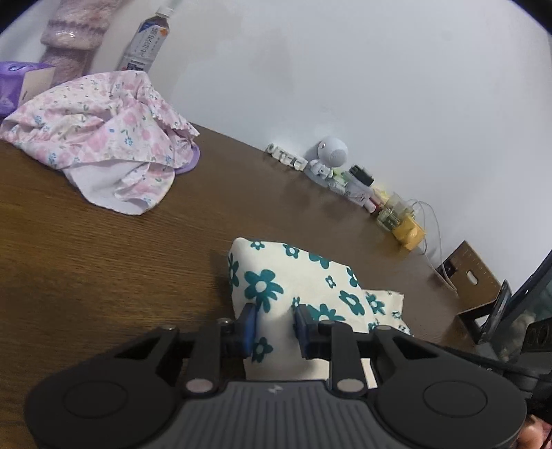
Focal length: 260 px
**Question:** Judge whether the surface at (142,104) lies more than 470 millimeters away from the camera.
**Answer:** No

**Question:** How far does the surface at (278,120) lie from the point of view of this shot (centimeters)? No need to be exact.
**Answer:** About 58 centimeters from the camera.

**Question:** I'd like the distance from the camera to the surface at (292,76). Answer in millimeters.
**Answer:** It's 505 millimeters away.

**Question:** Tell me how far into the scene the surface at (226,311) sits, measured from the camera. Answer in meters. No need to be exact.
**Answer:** I'd estimate 0.19 meters.

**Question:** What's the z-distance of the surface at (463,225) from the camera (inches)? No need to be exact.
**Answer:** Approximately 46 inches.

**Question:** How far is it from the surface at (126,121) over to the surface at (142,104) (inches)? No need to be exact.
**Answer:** Looks like 2 inches.

